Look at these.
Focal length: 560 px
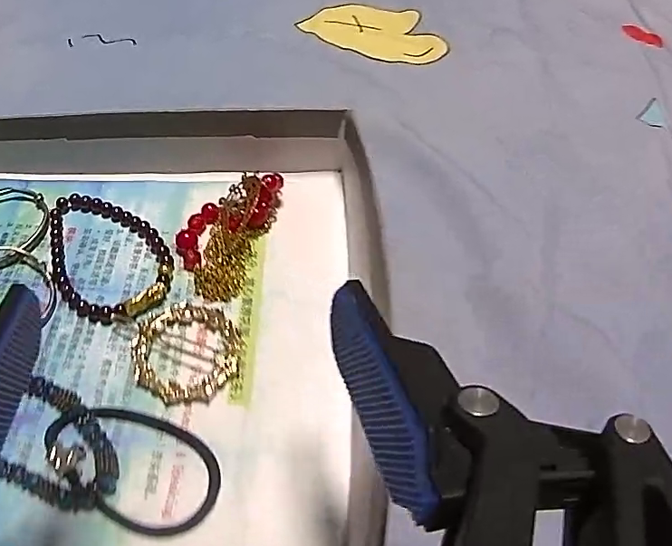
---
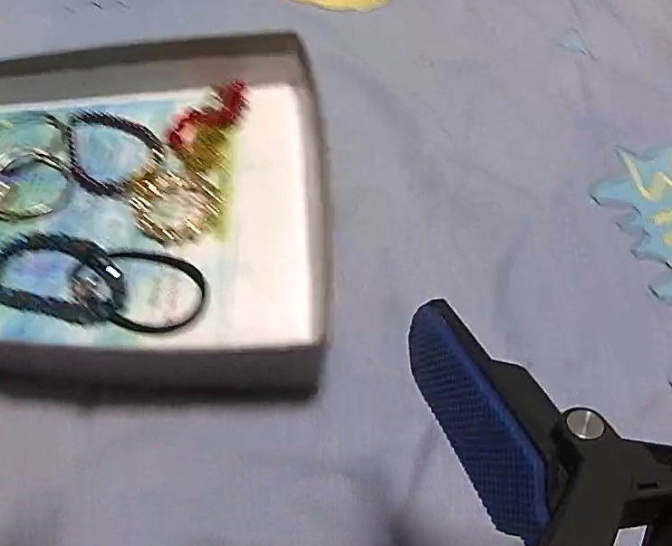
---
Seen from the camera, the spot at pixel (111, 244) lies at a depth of 23.1 centimetres.
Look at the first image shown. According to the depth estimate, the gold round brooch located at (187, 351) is 19.5 centimetres from the camera.
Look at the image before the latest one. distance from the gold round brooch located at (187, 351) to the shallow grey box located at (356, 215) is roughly 8.2 centimetres
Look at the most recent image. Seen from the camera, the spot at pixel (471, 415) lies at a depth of 9.7 centimetres.
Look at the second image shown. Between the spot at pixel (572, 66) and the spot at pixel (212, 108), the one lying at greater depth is the spot at pixel (572, 66).
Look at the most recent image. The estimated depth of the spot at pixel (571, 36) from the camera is 36.1 centimetres.
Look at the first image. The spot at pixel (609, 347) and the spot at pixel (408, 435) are 15.7 centimetres apart.
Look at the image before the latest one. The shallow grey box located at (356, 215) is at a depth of 21.9 centimetres.
